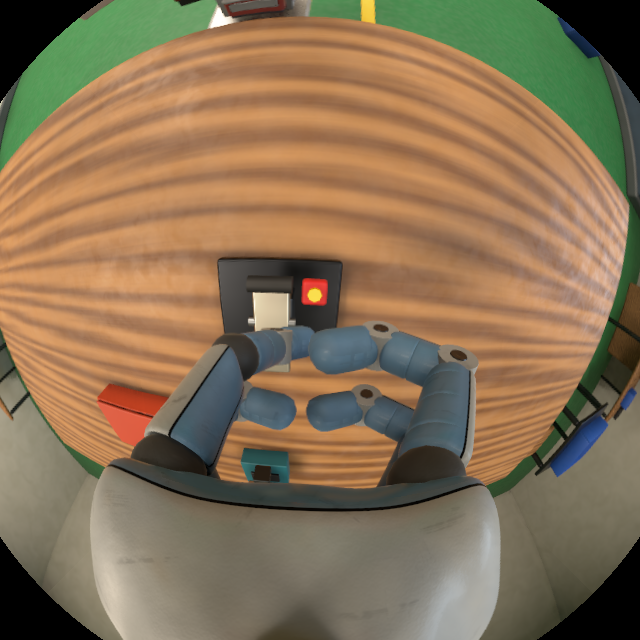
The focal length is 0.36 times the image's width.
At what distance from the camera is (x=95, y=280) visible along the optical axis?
0.244 m

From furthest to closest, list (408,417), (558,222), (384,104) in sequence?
1. (558,222)
2. (384,104)
3. (408,417)

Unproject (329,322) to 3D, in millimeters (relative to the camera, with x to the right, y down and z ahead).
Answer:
(11, 3, 270)

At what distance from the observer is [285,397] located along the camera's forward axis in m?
0.106

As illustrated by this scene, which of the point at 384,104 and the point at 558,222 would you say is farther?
the point at 558,222

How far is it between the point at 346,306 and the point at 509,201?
0.280 m

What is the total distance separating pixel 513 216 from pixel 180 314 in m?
0.483

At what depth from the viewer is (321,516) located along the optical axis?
0.024 meters

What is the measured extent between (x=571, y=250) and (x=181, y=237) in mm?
641

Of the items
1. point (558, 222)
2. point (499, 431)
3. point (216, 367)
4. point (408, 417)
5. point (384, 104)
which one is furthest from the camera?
point (499, 431)

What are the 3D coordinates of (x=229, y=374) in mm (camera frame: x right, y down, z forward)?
(-26, 16, 63)

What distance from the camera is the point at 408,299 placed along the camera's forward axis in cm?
27.6

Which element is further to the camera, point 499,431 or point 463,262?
point 499,431

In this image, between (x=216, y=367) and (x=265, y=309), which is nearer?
(x=216, y=367)

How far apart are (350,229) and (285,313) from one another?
0.116m

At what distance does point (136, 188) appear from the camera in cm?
19.8

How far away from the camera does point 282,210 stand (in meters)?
0.229

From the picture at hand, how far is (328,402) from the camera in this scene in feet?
0.338

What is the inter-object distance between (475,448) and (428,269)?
0.533 m

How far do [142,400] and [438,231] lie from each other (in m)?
0.531

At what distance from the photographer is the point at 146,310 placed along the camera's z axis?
0.887 feet

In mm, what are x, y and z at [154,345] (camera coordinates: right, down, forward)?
(-255, 39, 295)

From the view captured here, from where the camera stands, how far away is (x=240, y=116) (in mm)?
177
